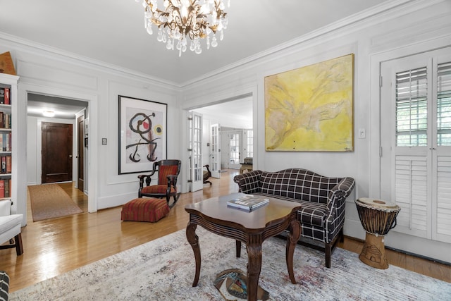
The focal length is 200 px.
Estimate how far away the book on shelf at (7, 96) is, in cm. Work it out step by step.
Edge pixels: (6, 87), (6, 104)
Real span ~ 22.6 cm
Span in pixels = 104 - 87 = 17 px
Depth = focal length * real span / span in pixels = 200 * 22.6 / 17 = 265.9 cm
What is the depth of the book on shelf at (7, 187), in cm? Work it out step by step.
Edge pixels: (7, 179), (7, 197)
Real span ~ 24.5 cm
Span in pixels = 197 - 179 = 18 px
Depth = focal length * real span / span in pixels = 200 * 24.5 / 18 = 272.2 cm
